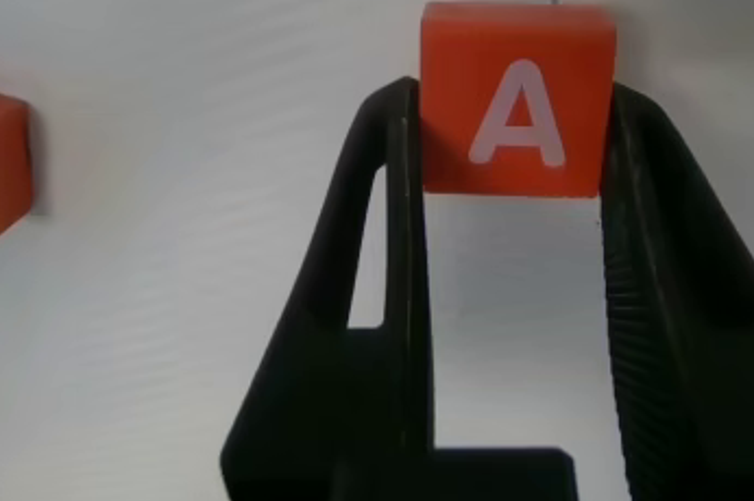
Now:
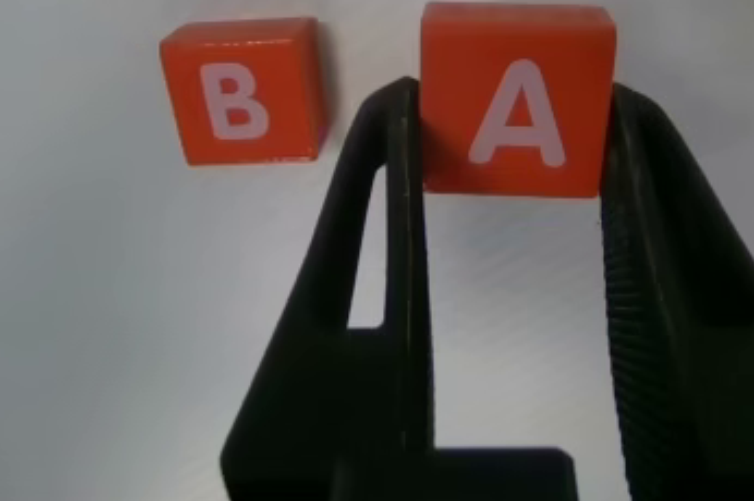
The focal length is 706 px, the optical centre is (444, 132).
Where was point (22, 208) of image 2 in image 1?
out of view
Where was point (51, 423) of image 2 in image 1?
out of view
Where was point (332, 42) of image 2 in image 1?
[44, 129]
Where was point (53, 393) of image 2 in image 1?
out of view
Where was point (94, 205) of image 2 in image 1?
out of view
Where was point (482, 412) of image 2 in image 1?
[154, 491]
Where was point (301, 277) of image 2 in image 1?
on the gripper
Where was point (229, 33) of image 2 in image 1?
out of view
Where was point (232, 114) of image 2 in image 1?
out of view
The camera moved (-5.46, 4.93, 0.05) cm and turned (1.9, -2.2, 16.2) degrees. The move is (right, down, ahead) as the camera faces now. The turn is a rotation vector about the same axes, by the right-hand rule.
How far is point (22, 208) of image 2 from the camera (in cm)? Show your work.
In image 1: out of view, so can't triangulate
Depth by eye ~ 18.1 cm
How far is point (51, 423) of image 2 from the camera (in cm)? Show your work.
In image 1: out of view, so can't triangulate
Depth by eye ~ 21.2 cm
